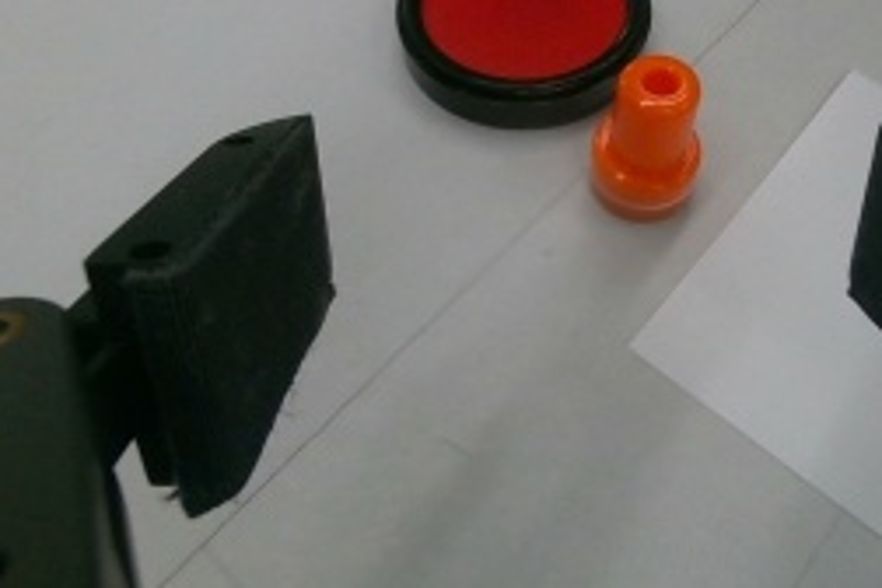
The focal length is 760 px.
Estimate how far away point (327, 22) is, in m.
0.216
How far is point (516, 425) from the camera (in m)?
0.159
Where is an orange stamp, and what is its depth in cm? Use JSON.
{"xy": [649, 138], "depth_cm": 16.4}
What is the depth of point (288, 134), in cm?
10.1
